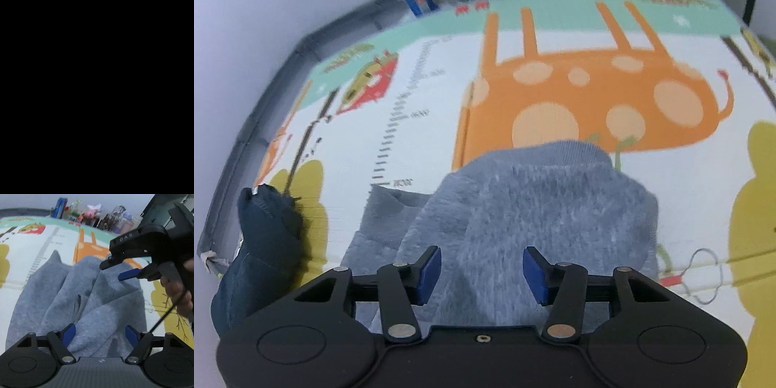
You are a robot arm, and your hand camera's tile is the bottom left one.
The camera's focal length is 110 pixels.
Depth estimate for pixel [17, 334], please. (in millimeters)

about 116 mm

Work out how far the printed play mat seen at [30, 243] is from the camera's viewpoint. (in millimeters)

about 331 mm

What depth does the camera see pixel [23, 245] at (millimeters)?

about 309 mm

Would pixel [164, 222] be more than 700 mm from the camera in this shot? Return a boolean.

true

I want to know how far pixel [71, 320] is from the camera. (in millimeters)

about 159 mm

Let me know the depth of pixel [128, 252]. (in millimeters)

about 147 mm

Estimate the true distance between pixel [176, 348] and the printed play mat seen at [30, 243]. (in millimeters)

about 458 mm

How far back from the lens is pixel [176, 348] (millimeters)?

about 55 mm

